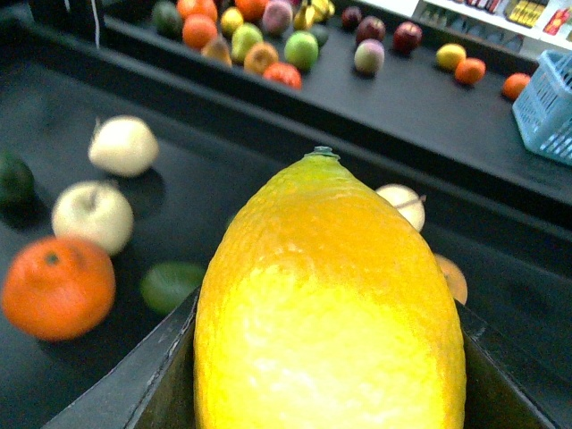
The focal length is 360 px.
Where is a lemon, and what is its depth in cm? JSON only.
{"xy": [320, 335], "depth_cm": 6.0}
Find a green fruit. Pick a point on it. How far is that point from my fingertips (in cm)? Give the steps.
Where the fingertips would meet: pixel (313, 298), depth ≈ 10.0 cm
Green fruit: pixel (170, 281), depth ≈ 37.1 cm
Forward = object depth - fingertip depth = 37.1 - 10.0 = 27.1 cm
Right of the fingertips ≈ -12.9 cm
Down from the fingertips ≈ 4.4 cm
Distance = √(forward² + right² + down²) = √(27.1² + (-12.9)² + 4.4²) = 30.3 cm
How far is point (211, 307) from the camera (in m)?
0.071
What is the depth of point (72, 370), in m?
0.336
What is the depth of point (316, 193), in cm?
7.6
